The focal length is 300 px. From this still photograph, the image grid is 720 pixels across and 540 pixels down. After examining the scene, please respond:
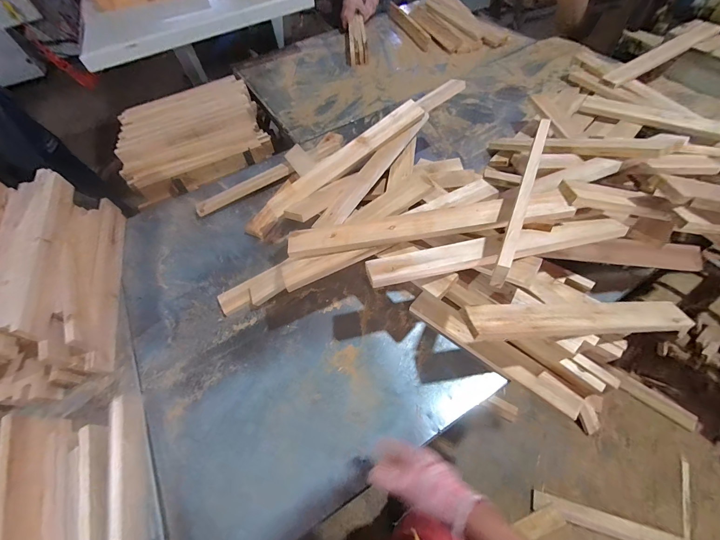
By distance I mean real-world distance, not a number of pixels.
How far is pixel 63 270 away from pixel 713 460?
2307 millimetres

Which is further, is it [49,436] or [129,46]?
[129,46]

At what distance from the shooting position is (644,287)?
1.222 metres

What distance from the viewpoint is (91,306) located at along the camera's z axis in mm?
755

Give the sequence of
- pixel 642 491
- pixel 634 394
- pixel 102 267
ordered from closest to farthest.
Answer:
pixel 102 267, pixel 642 491, pixel 634 394

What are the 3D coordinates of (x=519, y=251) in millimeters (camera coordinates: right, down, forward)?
(309, -36, 584)

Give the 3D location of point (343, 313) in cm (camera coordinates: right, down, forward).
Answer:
(-4.0, 10.7, 75.1)

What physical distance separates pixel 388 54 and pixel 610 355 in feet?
5.185

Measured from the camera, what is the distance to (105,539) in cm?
49.3

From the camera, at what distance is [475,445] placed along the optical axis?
1.205m

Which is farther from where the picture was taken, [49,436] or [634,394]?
[634,394]

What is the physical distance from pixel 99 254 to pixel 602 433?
6.296 feet

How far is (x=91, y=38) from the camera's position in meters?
1.133

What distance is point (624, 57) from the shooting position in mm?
1364

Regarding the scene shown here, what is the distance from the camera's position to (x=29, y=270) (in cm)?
69.5

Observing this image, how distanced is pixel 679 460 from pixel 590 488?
42.4cm

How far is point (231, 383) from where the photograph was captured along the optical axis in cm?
68.6

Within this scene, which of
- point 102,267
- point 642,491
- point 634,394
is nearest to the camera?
point 102,267

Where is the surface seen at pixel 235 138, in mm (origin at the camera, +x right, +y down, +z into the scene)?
(-494, -523, 1199)

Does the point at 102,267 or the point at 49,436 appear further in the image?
the point at 102,267

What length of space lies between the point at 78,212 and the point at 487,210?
117.1 centimetres

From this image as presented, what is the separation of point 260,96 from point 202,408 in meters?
1.293

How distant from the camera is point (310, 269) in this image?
2.021ft
